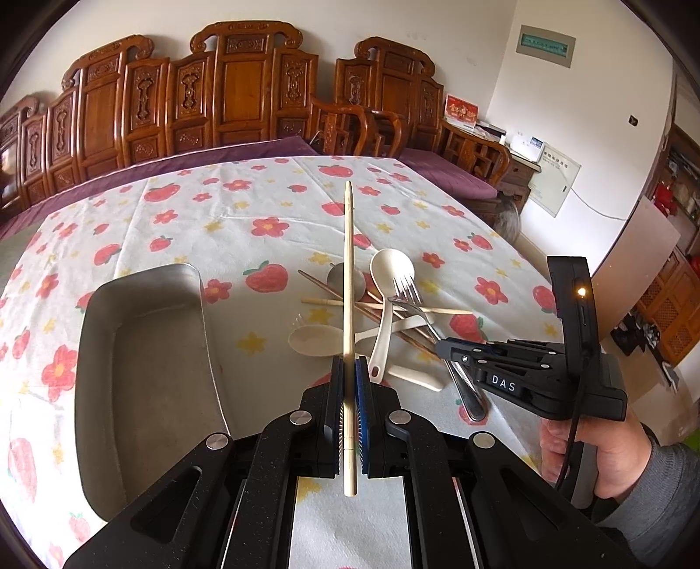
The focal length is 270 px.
Seen from the camera, the spot at 160,324 lies at a depth of 22.0 cm.
The distance from the spot at 160,324 to the spot at 190,250 is 12.3 cm.
distance from the spot at 432,297 to the spot at 486,156 is roughly 126.4 cm
In this image, the depth of the spot at 482,313 is roughly 31.6 cm.
From the viewpoint, the spot at 432,297 is farther than the spot at 498,486 by approximately 27.4 cm.
The camera's distance to the spot at 137,388 comes out to 17.1 cm.
Of the spot at 486,156 and the spot at 190,250, the camera is farther from the spot at 486,156.
